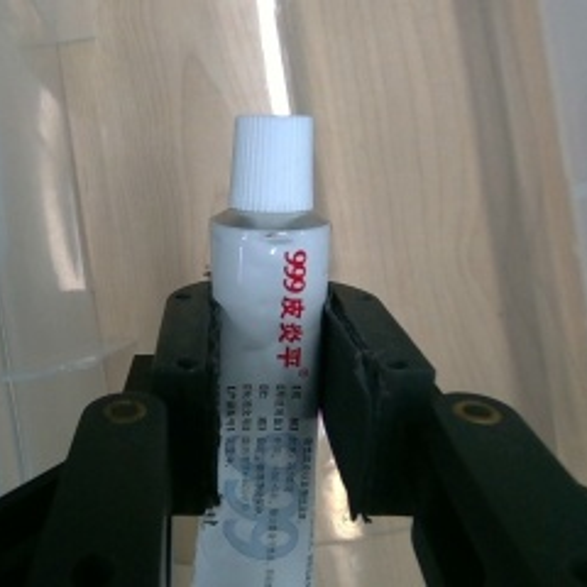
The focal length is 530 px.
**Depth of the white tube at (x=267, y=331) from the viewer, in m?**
0.090 m.

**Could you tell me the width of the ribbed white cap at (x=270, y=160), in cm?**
1.4 cm.

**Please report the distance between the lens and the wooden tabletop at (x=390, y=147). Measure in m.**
0.212 m.

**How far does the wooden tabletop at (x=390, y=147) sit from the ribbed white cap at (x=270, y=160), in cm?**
14.0 cm.

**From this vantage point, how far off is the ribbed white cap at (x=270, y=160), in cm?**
9.0 cm.

